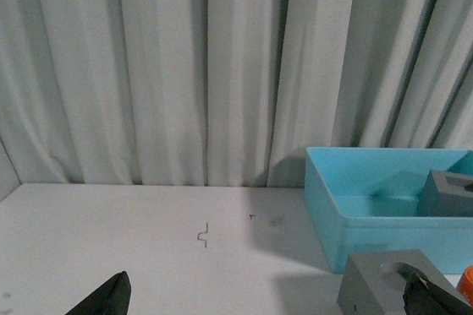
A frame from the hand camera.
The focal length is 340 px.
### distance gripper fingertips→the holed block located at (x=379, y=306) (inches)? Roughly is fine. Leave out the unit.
11

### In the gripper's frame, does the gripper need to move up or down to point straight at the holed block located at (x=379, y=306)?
down

